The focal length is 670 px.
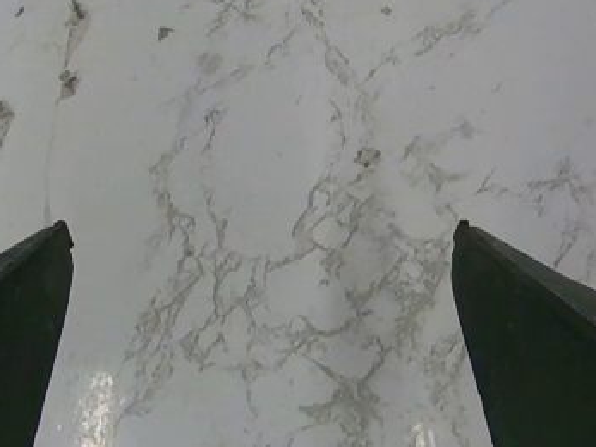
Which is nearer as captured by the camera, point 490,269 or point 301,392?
point 490,269

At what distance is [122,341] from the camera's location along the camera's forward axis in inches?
12.16

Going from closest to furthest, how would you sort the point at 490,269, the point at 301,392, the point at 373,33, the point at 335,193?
the point at 490,269 → the point at 301,392 → the point at 335,193 → the point at 373,33

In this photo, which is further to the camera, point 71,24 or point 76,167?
point 71,24

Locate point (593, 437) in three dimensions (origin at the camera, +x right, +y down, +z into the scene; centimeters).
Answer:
(3.8, 2.7, 9.1)

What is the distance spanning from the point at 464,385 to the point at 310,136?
13.3 centimetres

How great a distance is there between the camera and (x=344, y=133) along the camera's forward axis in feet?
1.08

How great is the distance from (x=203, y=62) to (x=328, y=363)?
16.2cm

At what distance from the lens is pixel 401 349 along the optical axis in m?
0.30

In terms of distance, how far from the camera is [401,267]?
1.023 feet

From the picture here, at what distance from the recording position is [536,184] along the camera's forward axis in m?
0.32

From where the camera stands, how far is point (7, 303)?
0.11 meters

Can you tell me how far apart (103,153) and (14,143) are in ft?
0.16

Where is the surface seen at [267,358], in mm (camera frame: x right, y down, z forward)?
(-14, 59, 305)

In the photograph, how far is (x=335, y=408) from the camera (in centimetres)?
29.8

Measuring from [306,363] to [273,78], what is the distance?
14.1 centimetres

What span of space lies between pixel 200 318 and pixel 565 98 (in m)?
0.20

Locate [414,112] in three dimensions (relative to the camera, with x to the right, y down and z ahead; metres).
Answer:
(0.058, -0.055, 0.331)

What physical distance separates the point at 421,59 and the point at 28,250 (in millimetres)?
256

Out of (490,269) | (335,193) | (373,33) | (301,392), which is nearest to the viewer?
(490,269)

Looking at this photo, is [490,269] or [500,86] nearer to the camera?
[490,269]

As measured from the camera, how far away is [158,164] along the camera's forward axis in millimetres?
329

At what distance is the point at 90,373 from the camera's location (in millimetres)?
306
